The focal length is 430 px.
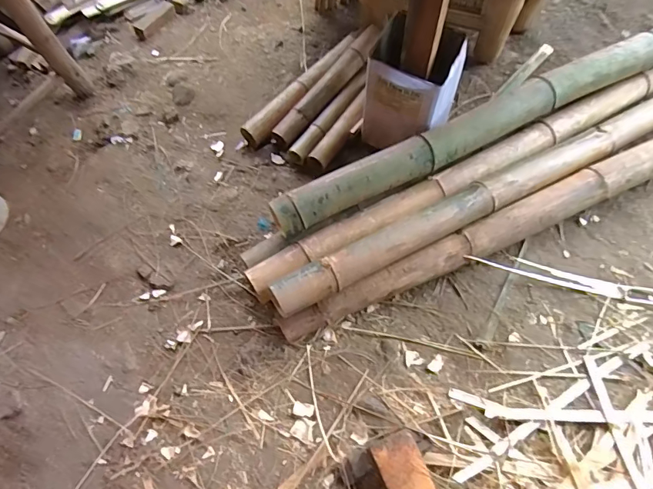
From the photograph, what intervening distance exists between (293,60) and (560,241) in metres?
1.24

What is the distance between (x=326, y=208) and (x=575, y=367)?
796mm

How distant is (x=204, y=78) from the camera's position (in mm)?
1828

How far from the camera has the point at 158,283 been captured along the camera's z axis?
1.33 meters

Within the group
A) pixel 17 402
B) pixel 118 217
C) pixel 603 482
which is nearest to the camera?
pixel 603 482

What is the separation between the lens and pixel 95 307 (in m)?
1.31

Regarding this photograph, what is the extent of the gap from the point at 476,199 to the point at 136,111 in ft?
4.45

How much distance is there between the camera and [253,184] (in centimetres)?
150.4

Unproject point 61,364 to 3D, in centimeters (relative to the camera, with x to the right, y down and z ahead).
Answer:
(-76.0, 34.4, 121.1)

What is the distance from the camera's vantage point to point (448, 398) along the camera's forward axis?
115.1 centimetres

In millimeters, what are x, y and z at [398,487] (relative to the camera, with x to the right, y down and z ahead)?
(158, 538, 961)

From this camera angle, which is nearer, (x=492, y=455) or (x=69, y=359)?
(x=492, y=455)

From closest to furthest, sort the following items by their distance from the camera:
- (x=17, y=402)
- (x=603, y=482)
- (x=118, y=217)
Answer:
(x=603, y=482) → (x=17, y=402) → (x=118, y=217)

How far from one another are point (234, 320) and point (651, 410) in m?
1.13

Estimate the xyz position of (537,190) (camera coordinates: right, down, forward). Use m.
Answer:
(0.626, -0.162, 1.313)

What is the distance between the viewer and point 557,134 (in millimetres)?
1440

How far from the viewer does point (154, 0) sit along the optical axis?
210.5 cm

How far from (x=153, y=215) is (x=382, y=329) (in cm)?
84.9

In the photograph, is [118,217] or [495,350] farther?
[118,217]

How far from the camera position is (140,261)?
4.502ft

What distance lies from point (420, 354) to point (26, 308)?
1.21 metres

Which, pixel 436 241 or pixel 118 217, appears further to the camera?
pixel 118 217

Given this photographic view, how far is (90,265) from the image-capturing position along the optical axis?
1.37m
